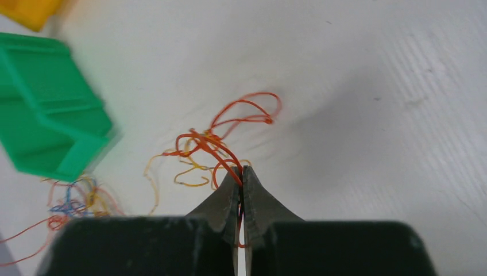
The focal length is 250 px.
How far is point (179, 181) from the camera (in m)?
0.304
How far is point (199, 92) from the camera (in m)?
0.264
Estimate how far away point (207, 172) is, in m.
0.282
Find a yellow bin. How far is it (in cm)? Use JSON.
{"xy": [31, 11], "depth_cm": 30.0}
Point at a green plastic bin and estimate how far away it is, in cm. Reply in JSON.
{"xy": [54, 120], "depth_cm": 27.2}
